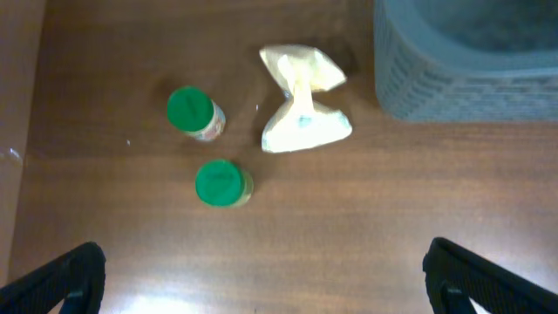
(1) Is the green-lidded jar @ column 196, row 116 more than 3.5 cm in width?
Solution: Yes.
(2) How much length does the green-lidded jar @ column 196, row 116 have?
Solution: Around 9.6 cm.
